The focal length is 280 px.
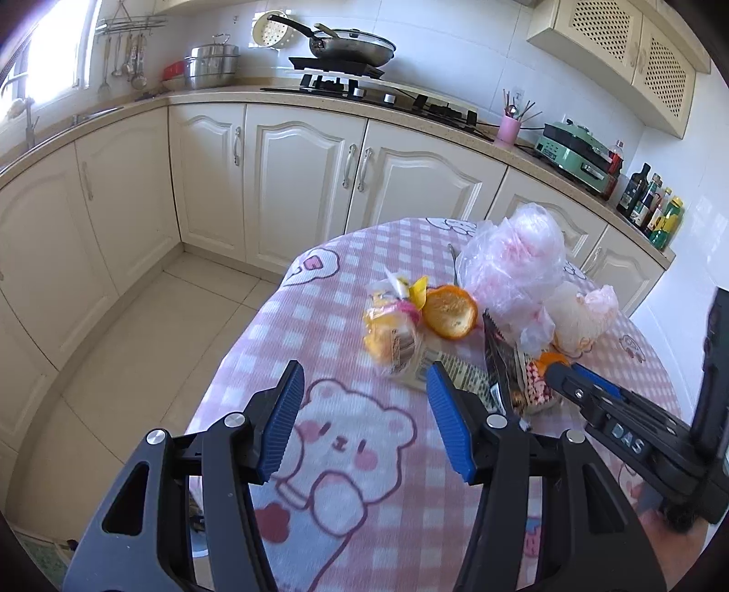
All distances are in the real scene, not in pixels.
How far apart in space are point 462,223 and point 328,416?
31.5 centimetres

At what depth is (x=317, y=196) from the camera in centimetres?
86.4

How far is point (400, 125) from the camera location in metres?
0.65

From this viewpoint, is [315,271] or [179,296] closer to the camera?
[315,271]

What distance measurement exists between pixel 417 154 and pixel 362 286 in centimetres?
62.5

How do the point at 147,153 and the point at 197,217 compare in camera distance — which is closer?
the point at 147,153

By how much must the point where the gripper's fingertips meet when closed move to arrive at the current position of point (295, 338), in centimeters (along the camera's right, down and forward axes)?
(-4.4, -0.7, 4.7)

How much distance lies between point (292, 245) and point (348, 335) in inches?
35.30

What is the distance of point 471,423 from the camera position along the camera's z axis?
0.256ft

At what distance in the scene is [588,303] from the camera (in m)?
0.22

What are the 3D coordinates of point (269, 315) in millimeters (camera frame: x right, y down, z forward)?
(-66, 13, 188)

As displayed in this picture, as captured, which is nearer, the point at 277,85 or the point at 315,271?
the point at 315,271

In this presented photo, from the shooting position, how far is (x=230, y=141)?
783 millimetres

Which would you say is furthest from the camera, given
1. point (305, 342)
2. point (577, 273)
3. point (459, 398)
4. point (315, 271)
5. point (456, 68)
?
point (456, 68)

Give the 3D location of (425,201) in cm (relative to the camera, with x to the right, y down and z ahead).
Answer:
(18.0, -28.1, 78.4)

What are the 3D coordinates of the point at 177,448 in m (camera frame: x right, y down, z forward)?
(-0.060, 0.049, 0.066)

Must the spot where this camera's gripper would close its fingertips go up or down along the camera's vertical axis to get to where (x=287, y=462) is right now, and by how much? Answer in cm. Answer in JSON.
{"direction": "down", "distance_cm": 4.9}

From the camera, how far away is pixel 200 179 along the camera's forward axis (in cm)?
91.0

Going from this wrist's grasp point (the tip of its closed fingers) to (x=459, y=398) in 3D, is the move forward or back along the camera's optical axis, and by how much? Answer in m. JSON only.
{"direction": "back", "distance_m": 0.038}

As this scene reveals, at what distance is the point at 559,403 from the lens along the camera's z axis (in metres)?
0.18

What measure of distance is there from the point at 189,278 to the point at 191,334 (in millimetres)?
330

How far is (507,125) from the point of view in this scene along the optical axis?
2.852 ft

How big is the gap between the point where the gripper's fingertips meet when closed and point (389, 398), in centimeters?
4.4

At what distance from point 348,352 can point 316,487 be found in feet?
0.29

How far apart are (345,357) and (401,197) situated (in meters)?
0.71

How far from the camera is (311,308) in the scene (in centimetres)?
19.9

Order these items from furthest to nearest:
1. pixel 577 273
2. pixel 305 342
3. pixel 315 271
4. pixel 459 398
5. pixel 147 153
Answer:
pixel 147 153 → pixel 577 273 → pixel 315 271 → pixel 305 342 → pixel 459 398
